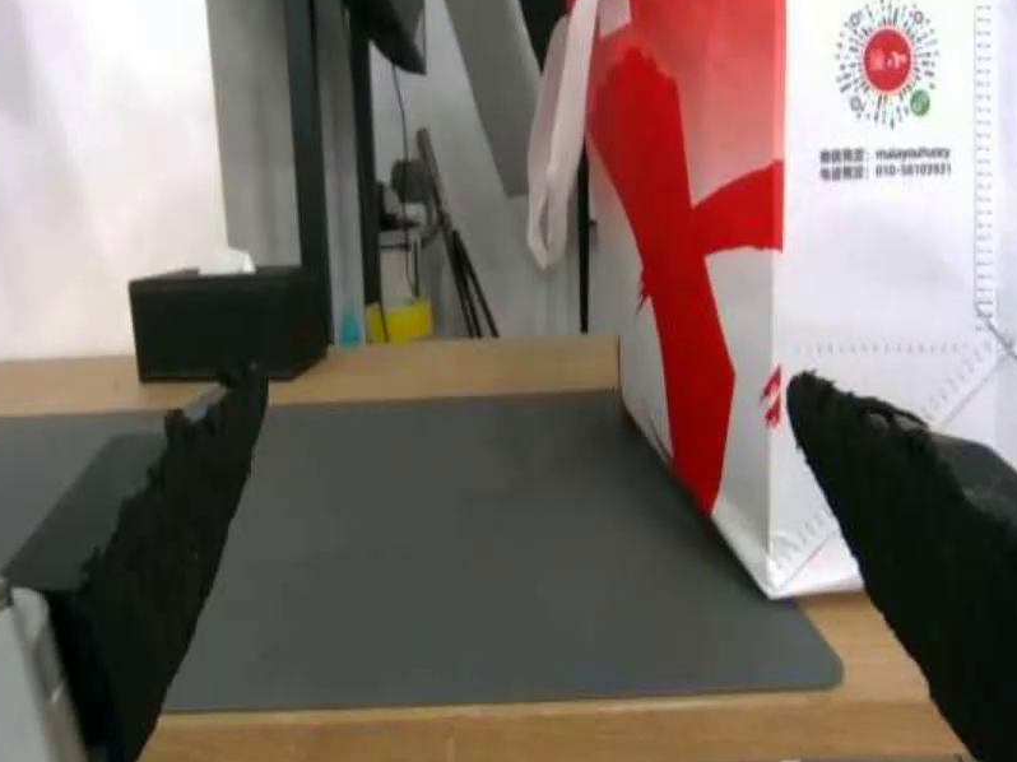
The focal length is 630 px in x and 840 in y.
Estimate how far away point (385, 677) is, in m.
0.276
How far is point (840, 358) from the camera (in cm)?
28.6
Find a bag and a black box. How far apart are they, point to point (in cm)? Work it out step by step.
Bag: at (785, 91), depth: about 27.9 cm
Black box: at (203, 326), depth: about 71.7 cm
Gap in the image plane: about 45.7 cm
Depth gap = 71.7 - 27.9 = 43.8 cm
Distance = sqrt(gap in the image plane^2 + depth gap^2) = sqrt(45.7^2 + 43.8^2) = 63.3 cm
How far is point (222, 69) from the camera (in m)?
0.865
